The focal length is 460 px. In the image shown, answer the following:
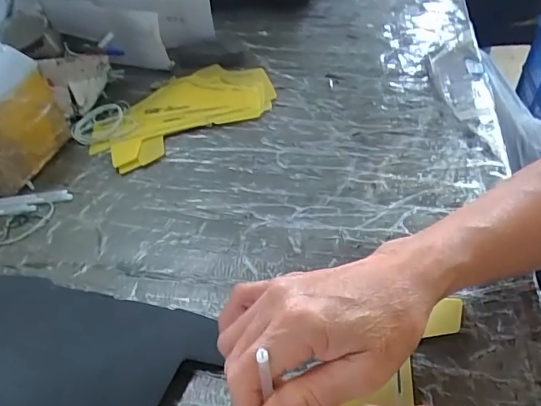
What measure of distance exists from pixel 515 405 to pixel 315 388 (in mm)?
151

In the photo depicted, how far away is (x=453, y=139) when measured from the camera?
45.9cm

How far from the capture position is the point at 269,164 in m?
0.461

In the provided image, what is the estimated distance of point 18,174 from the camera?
1.476 ft

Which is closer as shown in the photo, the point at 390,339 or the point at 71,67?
the point at 390,339

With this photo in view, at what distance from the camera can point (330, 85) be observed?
0.558 m

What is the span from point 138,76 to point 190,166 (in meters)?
0.200

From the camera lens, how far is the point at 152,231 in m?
0.411

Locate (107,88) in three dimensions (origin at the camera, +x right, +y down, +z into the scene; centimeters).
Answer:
(-20.6, -14.4, 57.5)

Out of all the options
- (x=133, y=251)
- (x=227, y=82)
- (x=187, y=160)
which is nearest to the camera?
(x=133, y=251)

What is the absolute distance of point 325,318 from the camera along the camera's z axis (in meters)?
0.216

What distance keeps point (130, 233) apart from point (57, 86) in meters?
0.224

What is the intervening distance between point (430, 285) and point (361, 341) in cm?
5.4

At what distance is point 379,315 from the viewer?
0.221 metres

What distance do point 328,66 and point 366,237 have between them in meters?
0.280

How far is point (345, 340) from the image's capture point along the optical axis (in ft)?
0.706

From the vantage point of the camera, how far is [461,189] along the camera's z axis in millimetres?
409

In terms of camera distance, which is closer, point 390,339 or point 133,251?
point 390,339

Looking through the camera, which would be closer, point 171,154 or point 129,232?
point 129,232

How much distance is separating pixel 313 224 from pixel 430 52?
1.051 feet

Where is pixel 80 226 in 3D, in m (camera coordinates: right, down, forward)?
(-0.176, 0.022, 0.420)

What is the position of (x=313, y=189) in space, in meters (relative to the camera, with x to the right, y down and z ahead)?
(0.041, -0.013, 0.431)

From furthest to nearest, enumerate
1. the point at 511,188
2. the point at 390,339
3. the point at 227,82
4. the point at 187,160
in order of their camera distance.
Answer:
1. the point at 227,82
2. the point at 187,160
3. the point at 511,188
4. the point at 390,339
